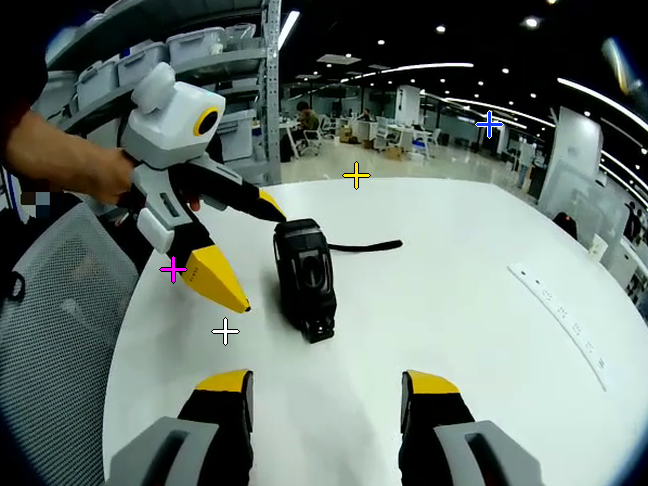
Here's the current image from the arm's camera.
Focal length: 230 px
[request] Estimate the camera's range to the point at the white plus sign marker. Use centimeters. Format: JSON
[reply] {"answer_cm": 20.8}
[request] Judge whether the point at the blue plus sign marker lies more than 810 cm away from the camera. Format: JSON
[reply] {"answer": false}
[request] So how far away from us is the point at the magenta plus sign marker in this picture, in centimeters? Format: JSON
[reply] {"answer_cm": 29.2}
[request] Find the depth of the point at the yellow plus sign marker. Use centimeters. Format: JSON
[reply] {"answer_cm": 319.9}
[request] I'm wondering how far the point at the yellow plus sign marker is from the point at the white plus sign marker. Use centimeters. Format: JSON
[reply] {"answer_cm": 322.9}
